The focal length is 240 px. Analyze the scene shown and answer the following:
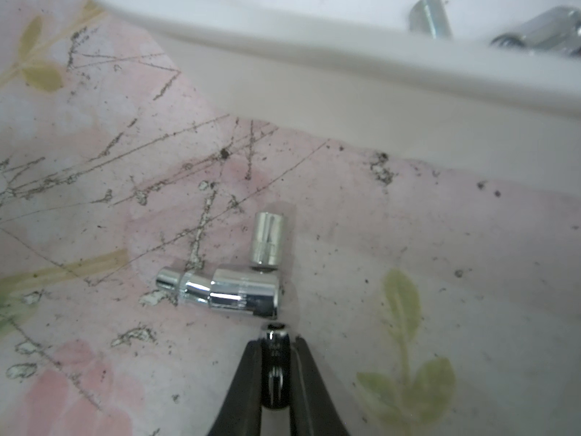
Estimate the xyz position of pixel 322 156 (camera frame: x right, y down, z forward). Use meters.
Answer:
(0.014, -0.026, 0.112)

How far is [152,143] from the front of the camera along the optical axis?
0.386 feet

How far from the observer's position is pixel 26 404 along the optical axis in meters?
0.104

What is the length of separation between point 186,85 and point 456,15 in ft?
0.420

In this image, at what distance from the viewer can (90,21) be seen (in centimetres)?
13.0

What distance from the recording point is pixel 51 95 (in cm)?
12.5

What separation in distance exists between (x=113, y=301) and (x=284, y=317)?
3.15 inches

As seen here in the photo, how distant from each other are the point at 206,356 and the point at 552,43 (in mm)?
185

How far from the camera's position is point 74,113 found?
12.3 cm

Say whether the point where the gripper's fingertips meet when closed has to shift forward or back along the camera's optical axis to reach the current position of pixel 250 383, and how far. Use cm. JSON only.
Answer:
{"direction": "back", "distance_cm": 2.4}

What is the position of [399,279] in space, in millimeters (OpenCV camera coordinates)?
(44, 23, 103)

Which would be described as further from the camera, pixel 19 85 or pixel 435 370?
pixel 19 85

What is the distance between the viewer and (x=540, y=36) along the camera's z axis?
105 millimetres

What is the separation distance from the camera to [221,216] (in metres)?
0.111

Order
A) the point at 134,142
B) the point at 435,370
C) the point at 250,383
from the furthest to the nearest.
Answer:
the point at 134,142
the point at 435,370
the point at 250,383

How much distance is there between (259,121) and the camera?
115 mm

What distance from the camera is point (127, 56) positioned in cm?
12.5

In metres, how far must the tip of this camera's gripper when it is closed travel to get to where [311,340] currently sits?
0.016

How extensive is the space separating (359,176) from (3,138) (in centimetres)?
19.2

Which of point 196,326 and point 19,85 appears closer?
point 196,326

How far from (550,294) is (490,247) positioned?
0.025 m

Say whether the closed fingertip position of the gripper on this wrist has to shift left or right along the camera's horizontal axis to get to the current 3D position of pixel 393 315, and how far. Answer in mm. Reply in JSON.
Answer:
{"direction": "right", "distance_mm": 47}

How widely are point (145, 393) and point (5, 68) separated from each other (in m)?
0.187

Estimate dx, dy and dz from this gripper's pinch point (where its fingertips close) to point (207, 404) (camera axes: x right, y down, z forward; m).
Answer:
(-0.028, 0.023, 0.005)

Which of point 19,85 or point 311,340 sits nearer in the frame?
point 311,340

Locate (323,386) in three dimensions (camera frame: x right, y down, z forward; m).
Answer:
(0.009, 0.045, 0.072)

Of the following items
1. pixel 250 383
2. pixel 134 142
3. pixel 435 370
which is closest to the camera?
pixel 250 383
